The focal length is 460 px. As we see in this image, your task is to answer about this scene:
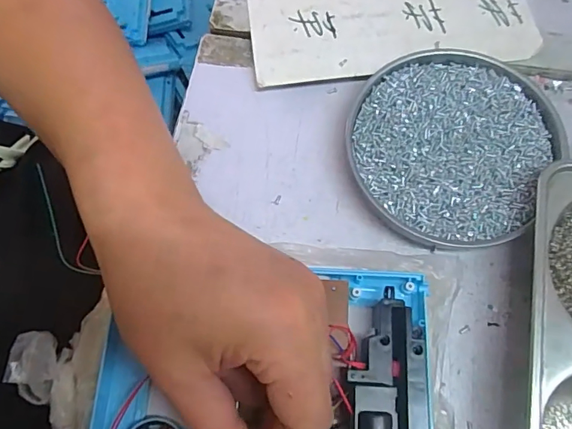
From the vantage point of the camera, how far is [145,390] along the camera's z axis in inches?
9.42

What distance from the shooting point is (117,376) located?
0.24 metres

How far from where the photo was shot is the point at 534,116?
0.982 feet

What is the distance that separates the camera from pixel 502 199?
0.928 feet

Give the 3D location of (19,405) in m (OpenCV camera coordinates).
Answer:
(-0.180, 0.129, 0.323)

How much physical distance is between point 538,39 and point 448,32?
6.6 cm

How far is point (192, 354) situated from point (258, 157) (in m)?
0.17

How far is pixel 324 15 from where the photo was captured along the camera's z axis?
0.35 metres

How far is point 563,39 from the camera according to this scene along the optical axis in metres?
0.34

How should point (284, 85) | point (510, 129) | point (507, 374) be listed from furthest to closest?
point (284, 85), point (510, 129), point (507, 374)

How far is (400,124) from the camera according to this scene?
307 mm

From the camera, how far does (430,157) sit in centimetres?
30.3

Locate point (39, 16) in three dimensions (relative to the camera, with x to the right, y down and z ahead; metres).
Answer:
(-0.122, -0.098, 0.235)

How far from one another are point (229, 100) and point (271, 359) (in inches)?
8.64

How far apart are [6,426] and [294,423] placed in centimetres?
24.4

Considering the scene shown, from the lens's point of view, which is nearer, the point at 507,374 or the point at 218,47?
the point at 507,374

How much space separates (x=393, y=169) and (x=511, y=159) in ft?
0.25

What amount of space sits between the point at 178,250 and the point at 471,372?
0.19 meters

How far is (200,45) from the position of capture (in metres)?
0.35

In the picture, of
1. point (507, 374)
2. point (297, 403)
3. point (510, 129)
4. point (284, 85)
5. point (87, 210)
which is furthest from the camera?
point (284, 85)

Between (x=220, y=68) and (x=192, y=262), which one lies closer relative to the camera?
(x=192, y=262)

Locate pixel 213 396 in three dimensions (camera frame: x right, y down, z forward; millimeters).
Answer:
(-28, 71, 182)

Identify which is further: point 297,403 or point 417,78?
point 417,78
